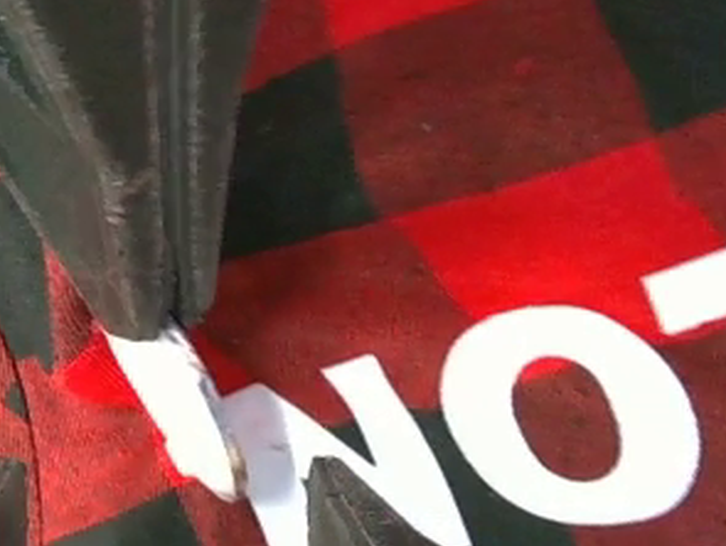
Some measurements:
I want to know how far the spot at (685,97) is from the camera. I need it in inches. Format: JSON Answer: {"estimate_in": 6.1}
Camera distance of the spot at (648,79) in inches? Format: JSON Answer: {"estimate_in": 6.2}
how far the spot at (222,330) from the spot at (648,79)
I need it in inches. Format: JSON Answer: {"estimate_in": 3.0}
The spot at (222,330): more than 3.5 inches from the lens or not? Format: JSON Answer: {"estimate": true}
